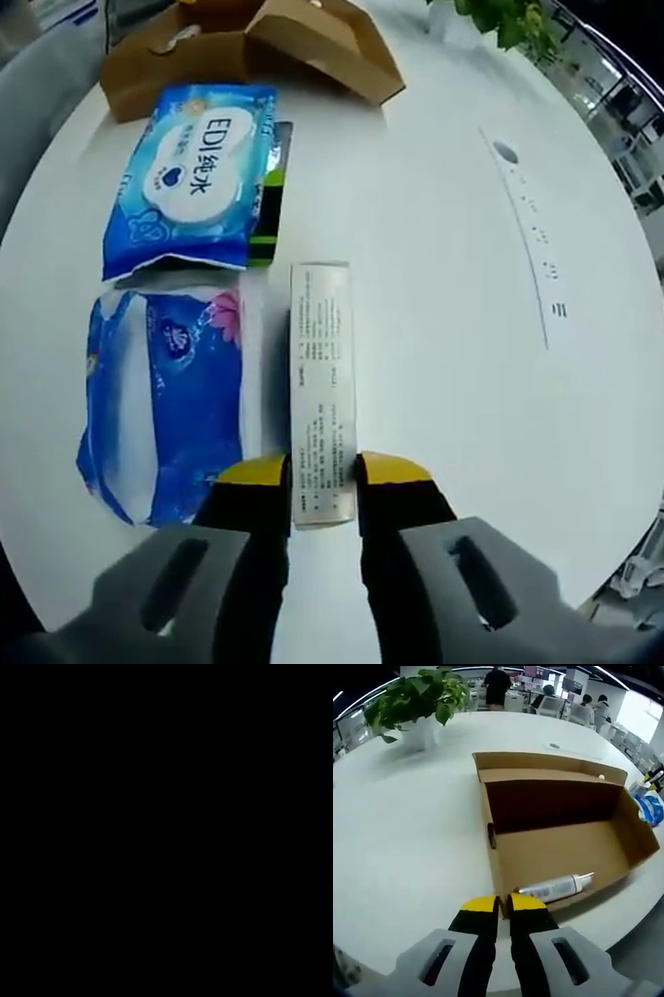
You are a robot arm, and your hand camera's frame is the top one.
Depth comparison between the blue soft pack at 163,400 and pixel 498,238: which is farther? -> Pixel 498,238.
is the long white carton at 323,381 closer than 17 centimetres to the camera -> Yes.
So how far away from us is pixel 458,137 in this picture in cm? Round it. Say it as you would aloud. -> Twenty-six centimetres.
Check which of pixel 156,432 and pixel 370,337 is farther from the camera. -> Pixel 370,337.
Work out how far the long white carton at 323,381 is from the blue soft pack at 163,400. (Unit: cm) Round it. Say it as you would aloud. -> Seven centimetres.
How much is the distance from pixel 542,391 to pixel 370,337 in cm? Round it. Say it as you would aloud. -> Seventeen centimetres.
How far is pixel 542,391 from where the picture was taken in cm? Round it. Say it as you would aloud. -> Twenty-one centimetres.
How far into the scene is pixel 156,154, counting from the camera in cm? Round it. Say it as you would aloud. -> Sixteen centimetres.
